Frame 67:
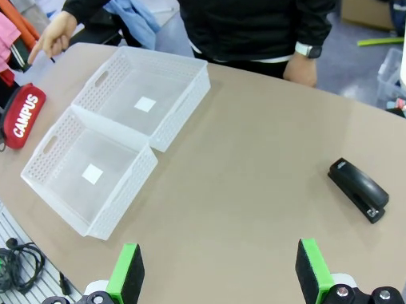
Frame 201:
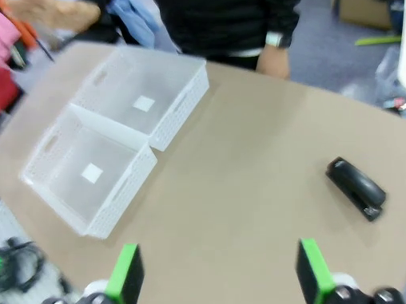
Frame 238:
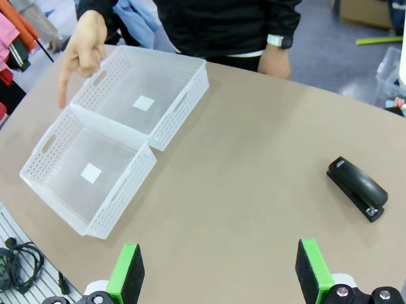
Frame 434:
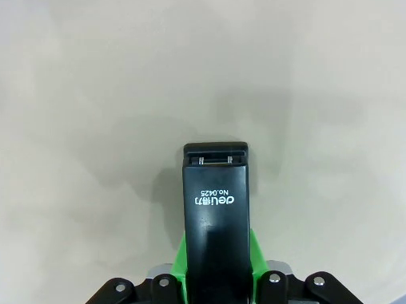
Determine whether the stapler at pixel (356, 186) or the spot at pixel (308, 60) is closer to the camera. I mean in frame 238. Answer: the stapler at pixel (356, 186)
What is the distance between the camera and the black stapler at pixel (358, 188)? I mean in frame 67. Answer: ~402 mm
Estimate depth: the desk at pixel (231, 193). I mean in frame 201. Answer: ~513 mm
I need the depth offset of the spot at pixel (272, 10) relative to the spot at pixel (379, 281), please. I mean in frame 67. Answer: ~225 mm
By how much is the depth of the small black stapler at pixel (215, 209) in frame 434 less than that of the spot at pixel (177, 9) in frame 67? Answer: 2563 mm
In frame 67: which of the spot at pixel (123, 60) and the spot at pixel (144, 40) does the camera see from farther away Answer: the spot at pixel (144, 40)
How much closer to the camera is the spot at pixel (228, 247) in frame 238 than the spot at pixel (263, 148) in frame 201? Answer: 79 mm
